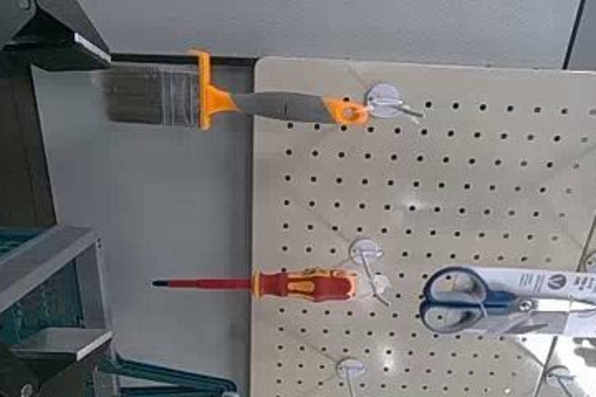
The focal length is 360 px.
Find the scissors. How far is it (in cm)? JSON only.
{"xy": [452, 310], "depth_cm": 35.8}
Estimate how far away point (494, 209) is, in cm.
41.2
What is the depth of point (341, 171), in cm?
40.3
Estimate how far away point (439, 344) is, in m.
0.47
